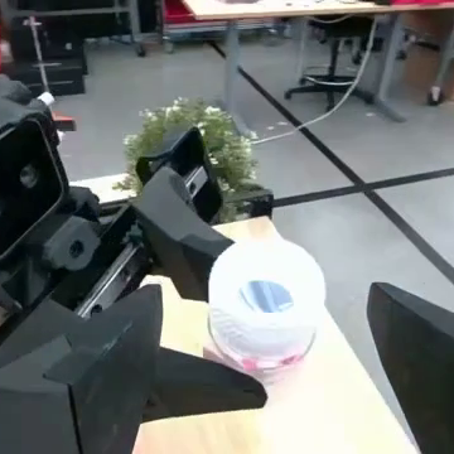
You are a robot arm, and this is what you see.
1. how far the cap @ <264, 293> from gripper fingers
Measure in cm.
0.2 centimetres
